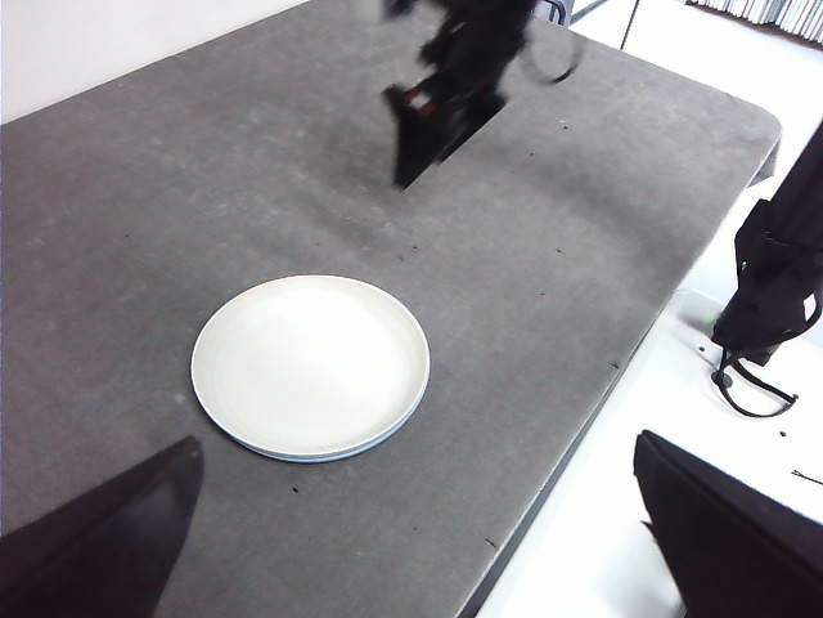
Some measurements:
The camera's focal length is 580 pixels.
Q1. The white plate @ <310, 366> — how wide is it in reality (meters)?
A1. Something like 0.211 m.

